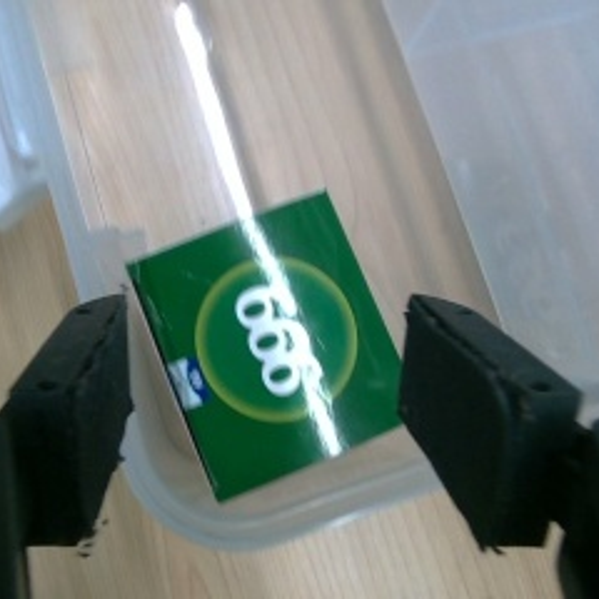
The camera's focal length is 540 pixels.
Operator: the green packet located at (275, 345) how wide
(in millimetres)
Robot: 73
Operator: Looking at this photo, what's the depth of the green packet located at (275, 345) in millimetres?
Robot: 181
